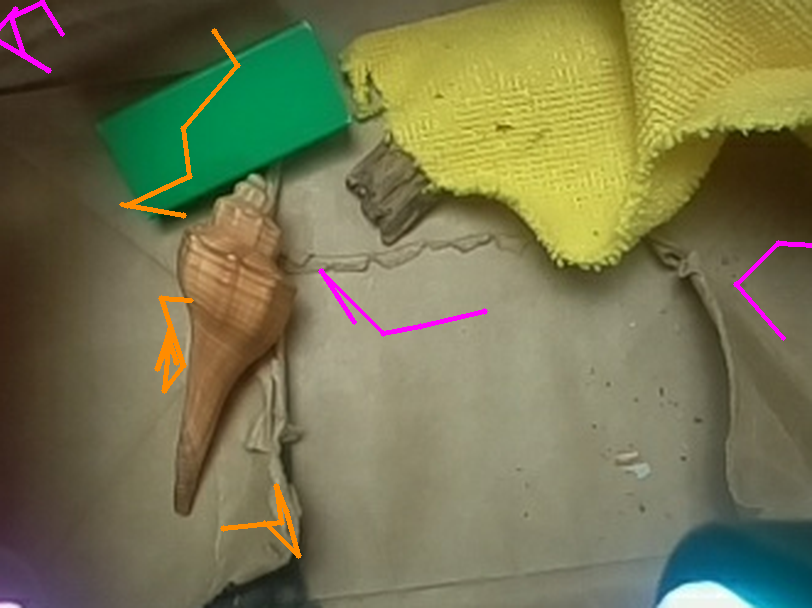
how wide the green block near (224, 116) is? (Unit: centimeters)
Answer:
2.9
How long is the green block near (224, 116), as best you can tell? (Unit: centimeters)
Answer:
6.2
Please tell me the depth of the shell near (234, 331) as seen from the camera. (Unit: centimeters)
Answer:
19.5
